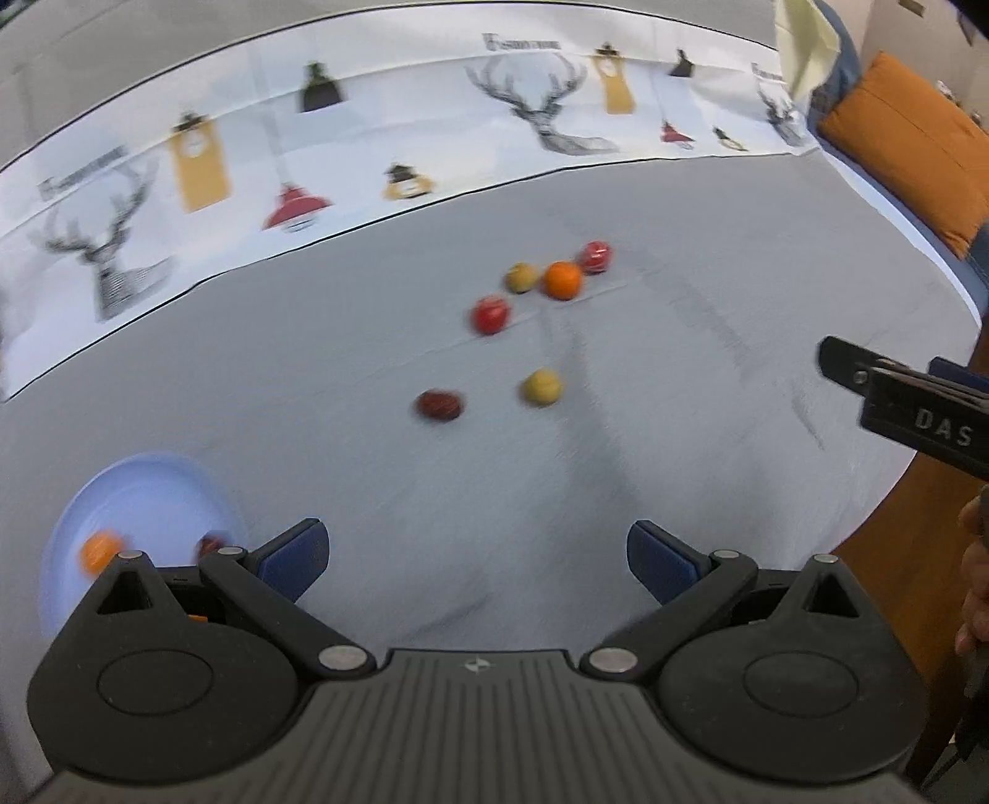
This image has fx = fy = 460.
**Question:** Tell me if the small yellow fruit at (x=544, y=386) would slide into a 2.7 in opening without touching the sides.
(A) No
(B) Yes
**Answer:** B

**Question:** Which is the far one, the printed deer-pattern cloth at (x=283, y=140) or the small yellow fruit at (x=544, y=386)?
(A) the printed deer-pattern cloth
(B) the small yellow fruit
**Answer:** A

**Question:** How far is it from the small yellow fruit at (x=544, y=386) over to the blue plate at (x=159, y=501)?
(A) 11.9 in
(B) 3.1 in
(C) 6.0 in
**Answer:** A

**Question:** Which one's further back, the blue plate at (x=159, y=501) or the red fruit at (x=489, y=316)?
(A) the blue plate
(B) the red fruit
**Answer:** B

